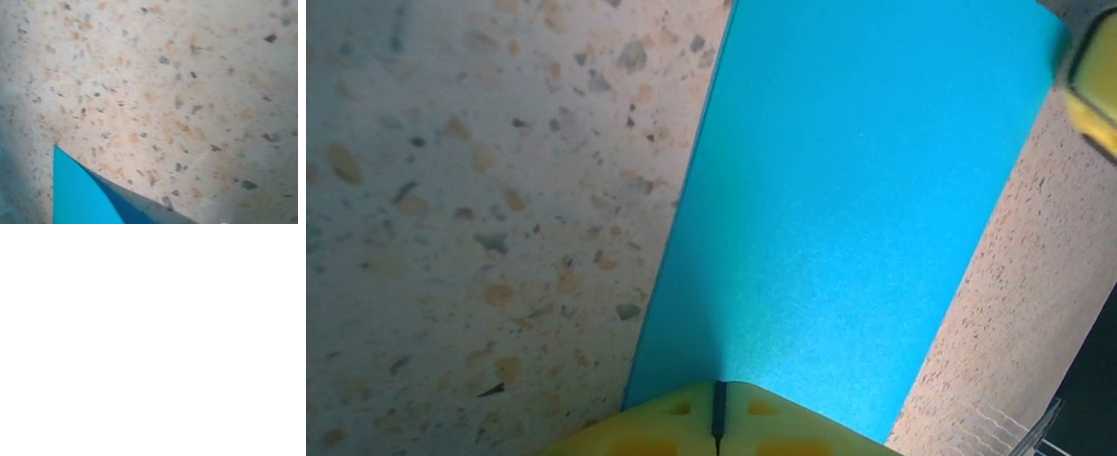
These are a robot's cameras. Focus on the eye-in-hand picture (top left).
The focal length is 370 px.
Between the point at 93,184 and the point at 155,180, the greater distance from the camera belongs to the point at 93,184.
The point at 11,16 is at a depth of 0.153 m.
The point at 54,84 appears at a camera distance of 0.139 m.
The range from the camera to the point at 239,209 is 0.087 m.
